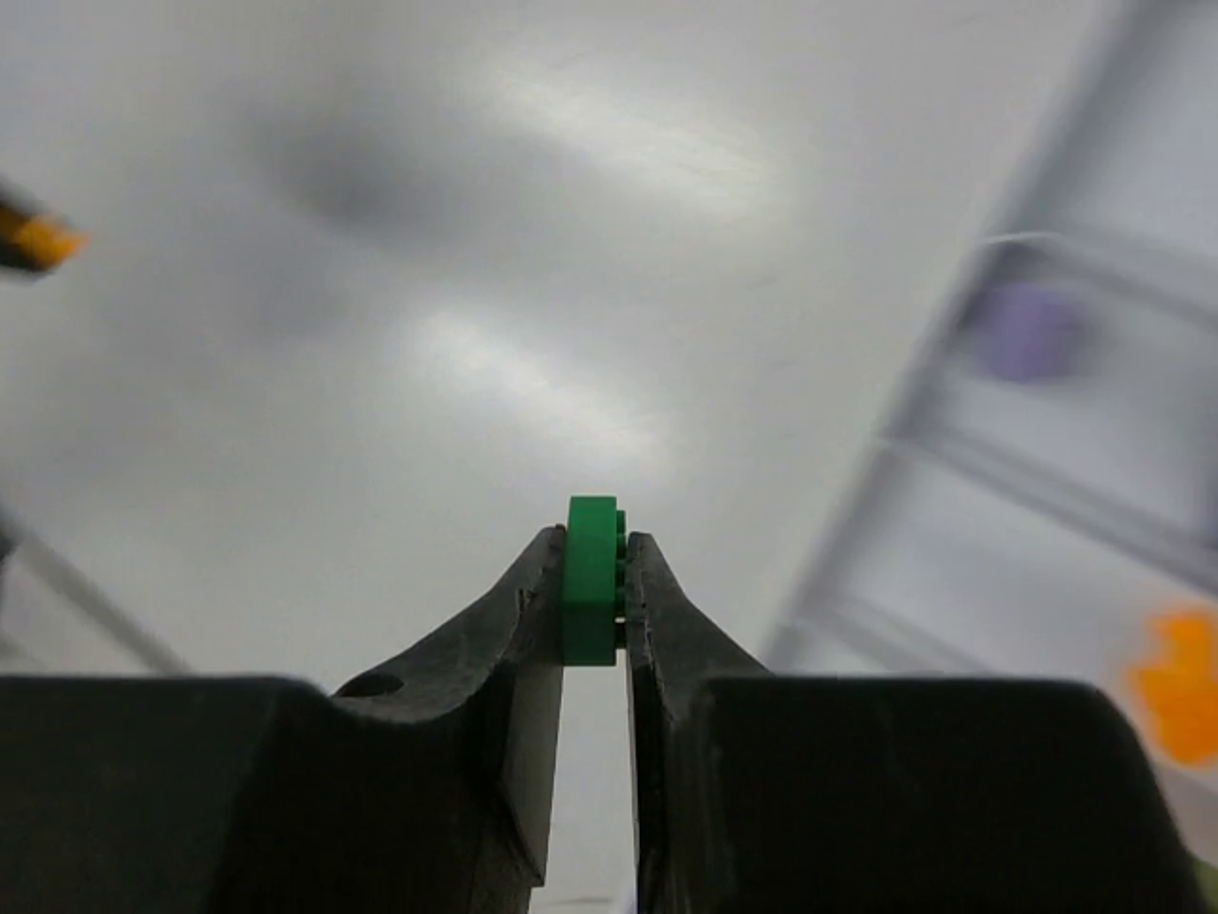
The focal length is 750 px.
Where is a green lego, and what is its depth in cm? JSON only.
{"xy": [594, 572], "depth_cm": 13.4}
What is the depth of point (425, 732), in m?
0.046
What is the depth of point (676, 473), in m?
0.337
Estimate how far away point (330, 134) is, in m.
0.373
